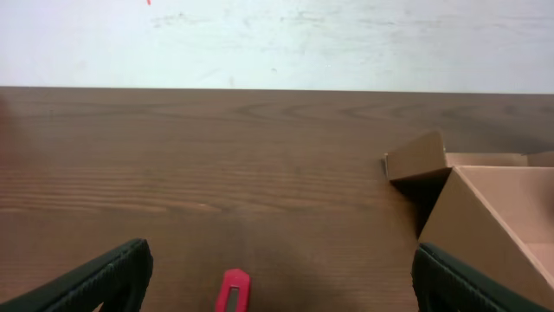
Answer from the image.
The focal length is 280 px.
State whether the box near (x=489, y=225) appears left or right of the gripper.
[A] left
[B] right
B

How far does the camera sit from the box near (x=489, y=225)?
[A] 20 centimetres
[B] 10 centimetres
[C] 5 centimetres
A

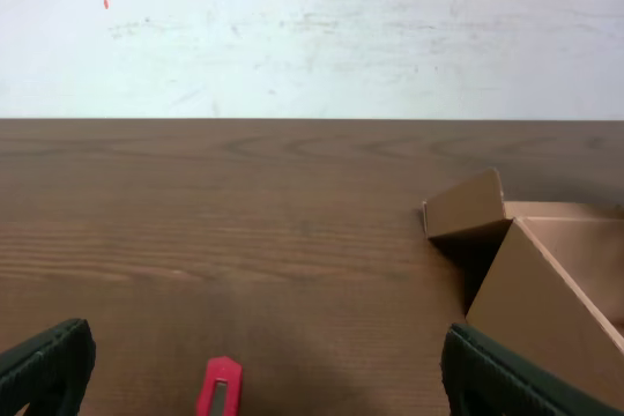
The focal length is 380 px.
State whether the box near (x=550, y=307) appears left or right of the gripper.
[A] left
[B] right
B

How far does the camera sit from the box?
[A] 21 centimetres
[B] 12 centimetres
A

